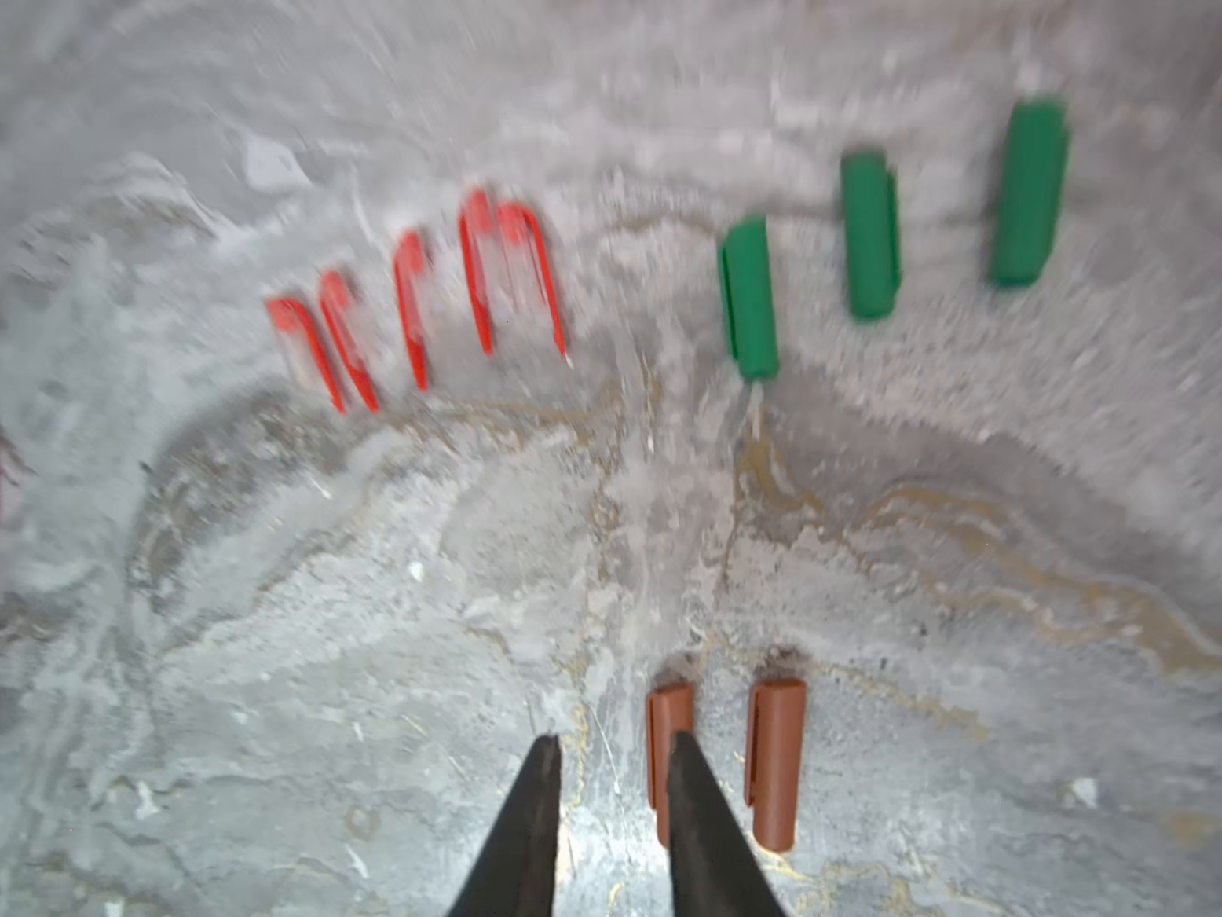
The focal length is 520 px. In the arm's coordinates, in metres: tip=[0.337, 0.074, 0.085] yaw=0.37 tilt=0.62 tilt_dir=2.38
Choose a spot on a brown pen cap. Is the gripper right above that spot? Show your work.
Brown pen cap: at (776, 712)
Where the gripper would land: (670, 659)
Gap right in the image: about 0.030 m
Gap up in the image: about -0.008 m
Image right, in the arm's axes = (cos(yaw), sin(yaw)) = (cos(0.37), sin(0.37)) = (0.932, 0.362)
Image up, in the arm's axes = (-sin(yaw), cos(yaw)) = (-0.362, 0.932)
Move = gap right * image right + gap up * image up = 0.030 * (0.932, 0.362) + (-0.008) * (-0.362, 0.932) = (0.031, 0.003) m
Target = tip + move = (0.337, 0.074) + (0.031, 0.003) = (0.368, 0.077) m
Distance to move = sqrt(0.031^2 + 0.003^2) = 0.031 m
Lined up (within 0.02 m)? 0.031 >= 0.02, so no
